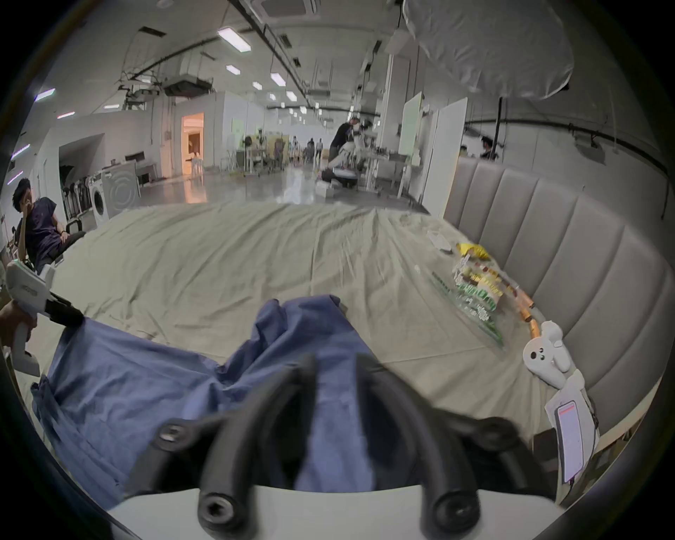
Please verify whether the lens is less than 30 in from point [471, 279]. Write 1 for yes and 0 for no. 1
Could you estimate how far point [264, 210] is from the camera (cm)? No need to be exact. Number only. 80
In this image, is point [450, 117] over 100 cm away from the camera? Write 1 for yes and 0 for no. 1
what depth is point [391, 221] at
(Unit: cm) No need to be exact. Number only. 74
